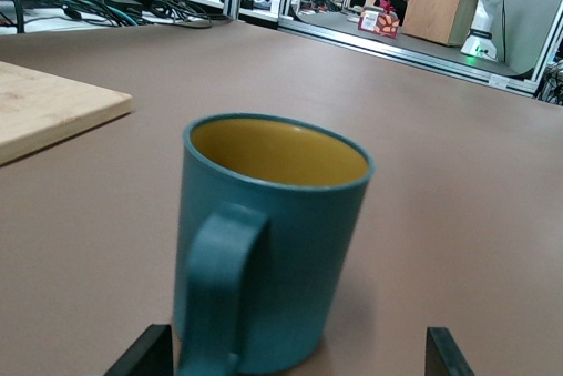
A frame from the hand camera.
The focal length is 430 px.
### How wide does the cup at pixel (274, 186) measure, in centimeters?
7.0 centimeters

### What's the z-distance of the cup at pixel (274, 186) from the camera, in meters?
0.150 meters

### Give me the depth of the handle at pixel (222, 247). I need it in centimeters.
13.8 centimeters

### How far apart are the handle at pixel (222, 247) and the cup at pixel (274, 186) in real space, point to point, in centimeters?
2.7 centimeters

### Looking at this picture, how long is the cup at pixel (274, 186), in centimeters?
11.6 centimeters

